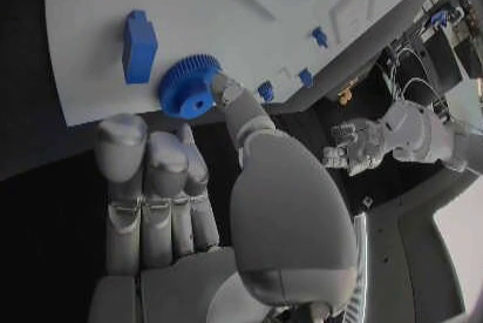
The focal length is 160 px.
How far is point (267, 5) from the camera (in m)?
0.085
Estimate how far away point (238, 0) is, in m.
0.085
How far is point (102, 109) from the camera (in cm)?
10.6
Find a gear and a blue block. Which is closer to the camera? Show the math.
Gear: at (190, 87), depth ≈ 11.7 cm
Blue block: at (140, 45), depth ≈ 5.6 cm
Compare the depths: 5.6 < 11.7
Answer: blue block
